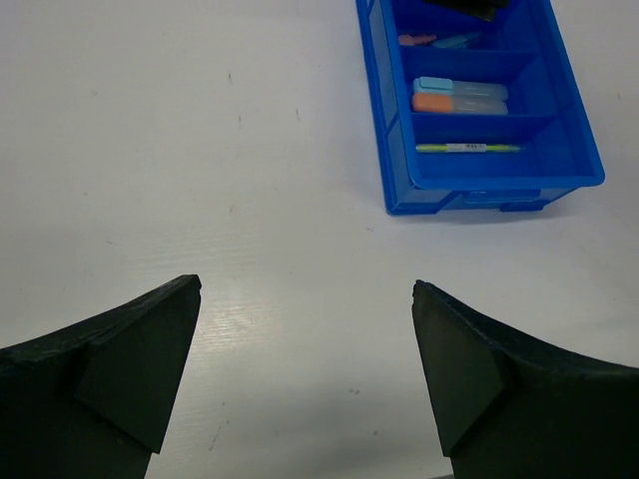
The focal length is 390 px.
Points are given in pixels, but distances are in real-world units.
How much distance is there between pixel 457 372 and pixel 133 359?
8.3 cm

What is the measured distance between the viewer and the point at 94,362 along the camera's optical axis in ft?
0.269

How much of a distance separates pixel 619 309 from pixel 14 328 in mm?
596

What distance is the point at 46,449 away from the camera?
0.071 metres

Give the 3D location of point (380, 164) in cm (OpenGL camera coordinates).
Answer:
(6.6, 8.5, -42.2)

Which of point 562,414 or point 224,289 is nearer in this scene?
point 562,414

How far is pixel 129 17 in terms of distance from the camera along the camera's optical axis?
1.428 feet

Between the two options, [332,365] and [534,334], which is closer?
[332,365]

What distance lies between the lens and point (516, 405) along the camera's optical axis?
0.228 ft

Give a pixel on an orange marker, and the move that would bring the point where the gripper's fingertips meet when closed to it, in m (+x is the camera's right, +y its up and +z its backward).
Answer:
[459, 103], offset (0.165, 0.176, -0.294)

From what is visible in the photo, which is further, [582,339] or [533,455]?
[582,339]

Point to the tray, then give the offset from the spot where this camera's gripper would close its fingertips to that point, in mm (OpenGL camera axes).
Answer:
(384, 130), offset (74, 134, -258)

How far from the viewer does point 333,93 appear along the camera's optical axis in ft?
1.465

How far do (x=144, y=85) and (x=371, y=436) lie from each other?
1.376ft

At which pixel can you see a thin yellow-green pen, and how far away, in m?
(469,148), 0.437 m

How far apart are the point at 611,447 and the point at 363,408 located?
330mm

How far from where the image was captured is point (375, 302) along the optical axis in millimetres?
386

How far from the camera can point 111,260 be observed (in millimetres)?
359

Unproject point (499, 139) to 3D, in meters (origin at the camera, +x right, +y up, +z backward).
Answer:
(0.204, 0.118, -0.441)

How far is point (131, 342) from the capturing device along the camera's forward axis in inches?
3.86
